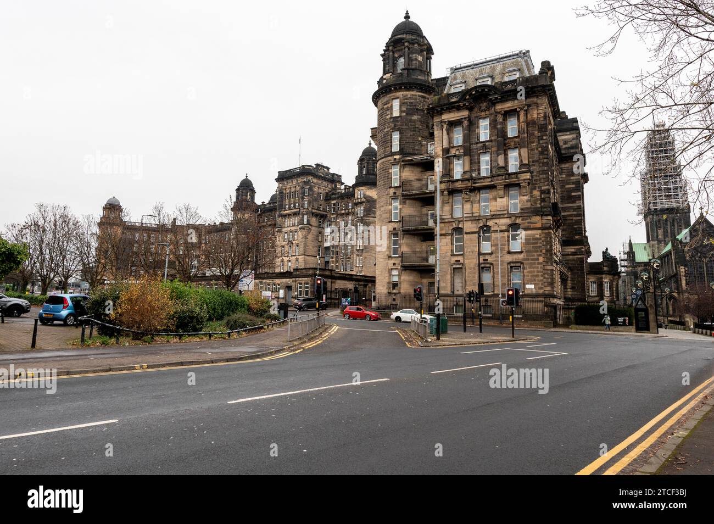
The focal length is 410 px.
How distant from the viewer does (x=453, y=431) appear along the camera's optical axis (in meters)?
5.88

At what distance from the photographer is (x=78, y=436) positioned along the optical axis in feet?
17.6

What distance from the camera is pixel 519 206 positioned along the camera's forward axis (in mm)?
39500

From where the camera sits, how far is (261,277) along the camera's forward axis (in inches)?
2936

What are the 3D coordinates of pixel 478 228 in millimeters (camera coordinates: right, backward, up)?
(12208, -40844, 3334)

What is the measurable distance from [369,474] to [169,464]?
2179 millimetres

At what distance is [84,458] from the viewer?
181 inches

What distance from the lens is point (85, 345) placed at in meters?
14.8

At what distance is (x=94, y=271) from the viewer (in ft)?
157

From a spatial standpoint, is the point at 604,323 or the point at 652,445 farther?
the point at 604,323

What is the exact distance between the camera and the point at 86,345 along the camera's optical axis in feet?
48.6

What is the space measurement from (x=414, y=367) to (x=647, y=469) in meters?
7.96

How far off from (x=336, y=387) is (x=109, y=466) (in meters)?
5.02

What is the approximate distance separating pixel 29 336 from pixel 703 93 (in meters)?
22.5

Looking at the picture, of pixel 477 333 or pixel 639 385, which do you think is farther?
pixel 477 333

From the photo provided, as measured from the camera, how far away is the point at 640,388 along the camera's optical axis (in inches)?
387

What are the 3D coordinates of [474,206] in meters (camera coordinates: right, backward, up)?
(12.03, -41.75, 5.72)

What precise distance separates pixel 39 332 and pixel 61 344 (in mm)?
4864

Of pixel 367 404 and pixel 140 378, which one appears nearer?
pixel 367 404

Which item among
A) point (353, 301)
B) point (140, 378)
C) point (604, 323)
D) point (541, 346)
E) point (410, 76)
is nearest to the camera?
point (140, 378)

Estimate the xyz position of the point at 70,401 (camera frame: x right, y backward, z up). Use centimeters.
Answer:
(-510, -724, -248)

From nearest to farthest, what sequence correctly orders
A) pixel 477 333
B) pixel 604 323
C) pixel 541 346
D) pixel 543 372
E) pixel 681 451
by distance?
pixel 681 451, pixel 543 372, pixel 541 346, pixel 477 333, pixel 604 323

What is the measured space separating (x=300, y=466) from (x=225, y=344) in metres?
13.3
